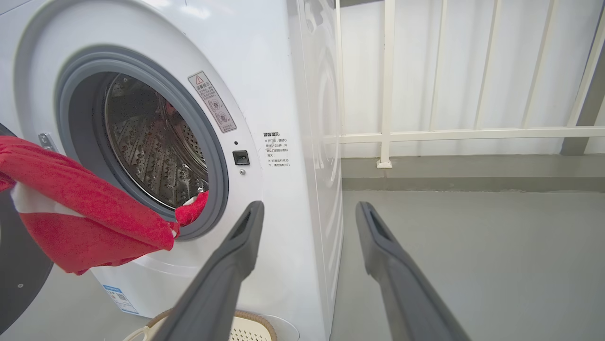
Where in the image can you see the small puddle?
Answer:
I don't see the small puddle anywhere in the frame.
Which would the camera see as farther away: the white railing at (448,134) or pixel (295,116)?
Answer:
The white railing at (448,134), by depth.
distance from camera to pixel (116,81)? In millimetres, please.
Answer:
Pixel (116,81) sits about 435 mm away.
